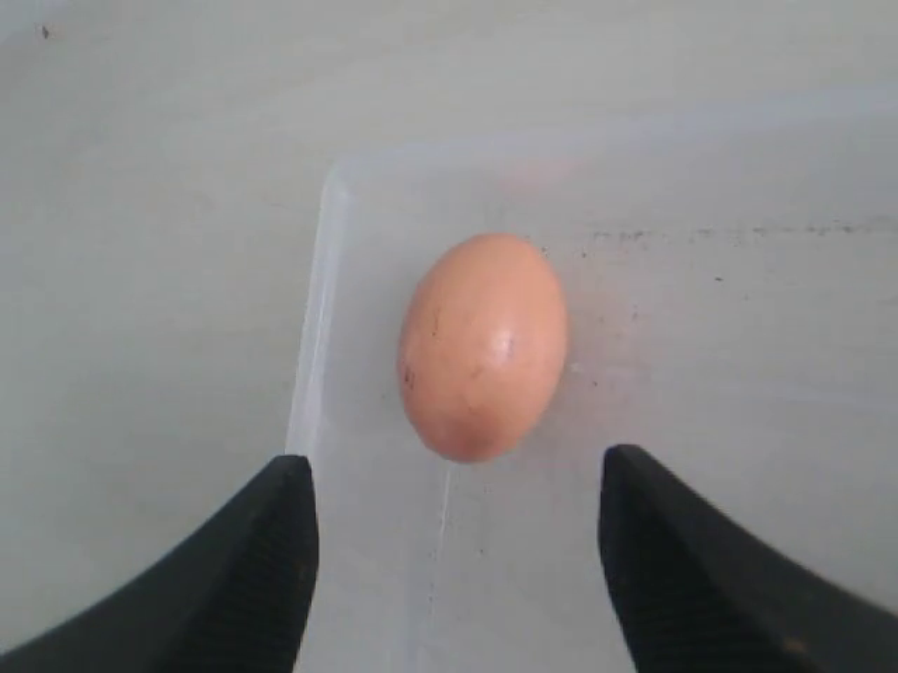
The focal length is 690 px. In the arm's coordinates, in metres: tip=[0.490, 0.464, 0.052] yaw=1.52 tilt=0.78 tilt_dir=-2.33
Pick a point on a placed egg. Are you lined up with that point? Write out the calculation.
Placed egg: pixel (484, 328)
Spot straight below the gripper: (614, 471)
Offset right in the picture ≈ -0.014 m
Offset up in the picture ≈ 0.033 m
Picture right, in the arm's axes = (cos(yaw), sin(yaw)) = (cos(1.52), sin(1.52)) = (0.051, 0.999)
Picture up, in the arm's axes = (-sin(yaw), cos(yaw)) = (-0.999, 0.051)
Move = offset right × picture right + offset up × picture up = -0.014 × (0.051, 0.999) + 0.033 × (-0.999, 0.051) = (-0.034, -0.012) m
Target = tip + move = (0.490, 0.464) + (-0.034, -0.012) = (0.456, 0.452) m
Length of the move = √((-0.034)² + (-0.012)²) = 0.036 m
Lined up (within 0.02 m)? 0.036 ≥ 0.02, so no
